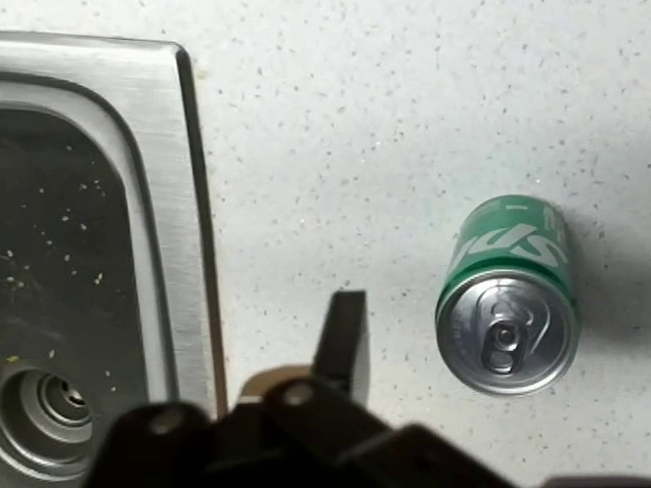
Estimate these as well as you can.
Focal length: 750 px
range to the surface at x=610, y=142: 13.6 inches
the surface at x=503, y=337 depth: 11.2 inches
distant one of the surface at x=27, y=295, the surface at x=425, y=228: the surface at x=27, y=295
